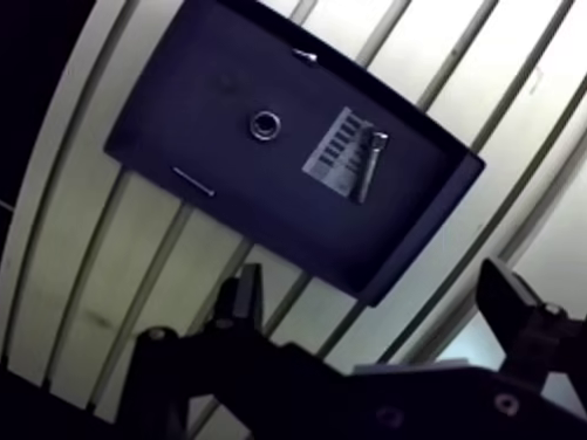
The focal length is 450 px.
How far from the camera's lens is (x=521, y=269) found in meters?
0.32

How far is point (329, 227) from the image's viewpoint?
30.8 cm

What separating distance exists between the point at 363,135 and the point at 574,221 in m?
0.19

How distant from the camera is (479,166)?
10.58 inches

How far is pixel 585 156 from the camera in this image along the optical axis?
0.29 meters

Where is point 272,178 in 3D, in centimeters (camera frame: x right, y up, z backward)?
(-1.4, 2.7, -29.5)

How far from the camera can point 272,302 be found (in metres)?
0.34

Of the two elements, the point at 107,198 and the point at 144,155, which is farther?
the point at 107,198

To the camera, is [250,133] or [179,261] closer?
[250,133]

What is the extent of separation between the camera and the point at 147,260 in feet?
1.06

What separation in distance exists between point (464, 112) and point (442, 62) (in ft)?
0.13

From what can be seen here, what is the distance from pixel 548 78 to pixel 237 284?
0.881 feet

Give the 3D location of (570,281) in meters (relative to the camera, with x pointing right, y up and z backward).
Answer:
(0.233, -0.051, -0.325)

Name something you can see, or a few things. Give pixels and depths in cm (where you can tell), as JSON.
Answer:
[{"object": "black tray", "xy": [188, 93], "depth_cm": 27.3}, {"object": "small ring", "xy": [266, 122]}]

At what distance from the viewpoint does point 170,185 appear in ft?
0.91

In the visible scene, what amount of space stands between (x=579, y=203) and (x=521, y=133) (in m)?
0.08

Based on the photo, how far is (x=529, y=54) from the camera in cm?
26.9

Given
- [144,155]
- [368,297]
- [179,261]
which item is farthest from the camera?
[179,261]
